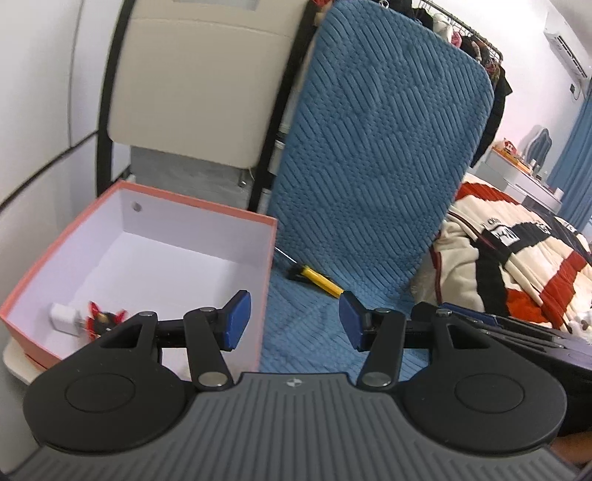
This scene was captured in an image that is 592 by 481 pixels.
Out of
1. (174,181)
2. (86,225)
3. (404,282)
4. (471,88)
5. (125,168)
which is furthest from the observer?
(174,181)

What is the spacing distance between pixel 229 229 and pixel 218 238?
0.03 metres

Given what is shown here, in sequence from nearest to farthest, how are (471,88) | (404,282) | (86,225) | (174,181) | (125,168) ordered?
(86,225) < (471,88) < (404,282) < (125,168) < (174,181)

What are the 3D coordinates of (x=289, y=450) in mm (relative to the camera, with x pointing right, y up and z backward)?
(-1, -41, -39)

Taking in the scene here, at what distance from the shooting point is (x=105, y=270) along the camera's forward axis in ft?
1.36

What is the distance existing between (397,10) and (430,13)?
27.4cm

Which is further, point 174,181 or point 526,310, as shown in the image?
point 174,181

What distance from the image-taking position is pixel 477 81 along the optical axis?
0.38 m

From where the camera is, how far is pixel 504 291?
1.335 feet

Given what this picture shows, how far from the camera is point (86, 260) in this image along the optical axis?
14.75 inches

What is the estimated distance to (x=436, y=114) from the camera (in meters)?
0.42

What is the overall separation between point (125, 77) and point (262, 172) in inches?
12.47

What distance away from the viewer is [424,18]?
42.05 inches

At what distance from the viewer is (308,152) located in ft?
1.44

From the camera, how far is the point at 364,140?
0.44 m

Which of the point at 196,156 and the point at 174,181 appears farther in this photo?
the point at 174,181

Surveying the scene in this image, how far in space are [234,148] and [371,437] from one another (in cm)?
46.4

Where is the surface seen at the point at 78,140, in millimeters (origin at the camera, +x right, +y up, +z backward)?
(-517, 217, -482)

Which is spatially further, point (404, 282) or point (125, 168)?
point (125, 168)

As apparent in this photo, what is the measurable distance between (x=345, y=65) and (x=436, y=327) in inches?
16.23

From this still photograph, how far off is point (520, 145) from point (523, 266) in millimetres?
2350

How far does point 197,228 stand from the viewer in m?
0.49

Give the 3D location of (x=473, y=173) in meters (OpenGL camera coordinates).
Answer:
(1.601, 0.526, -2.082)
